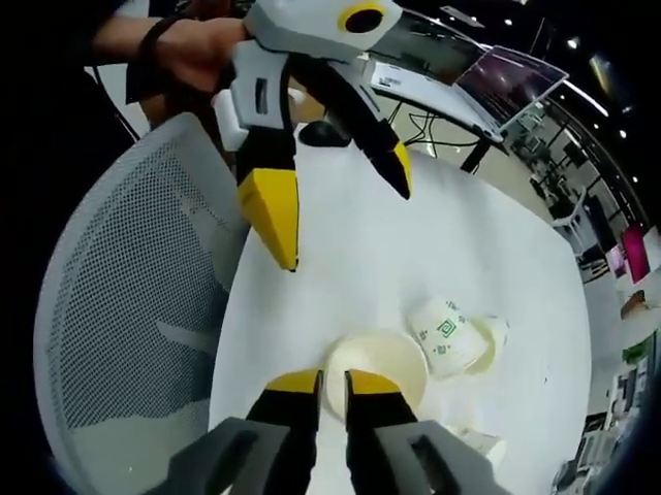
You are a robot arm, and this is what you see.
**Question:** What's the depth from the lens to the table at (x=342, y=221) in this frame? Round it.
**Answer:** I'd say 30 centimeters.

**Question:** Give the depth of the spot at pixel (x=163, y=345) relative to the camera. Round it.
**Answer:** I'd estimate 16 centimeters.

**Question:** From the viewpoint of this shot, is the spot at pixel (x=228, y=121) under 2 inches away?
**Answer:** Nope.

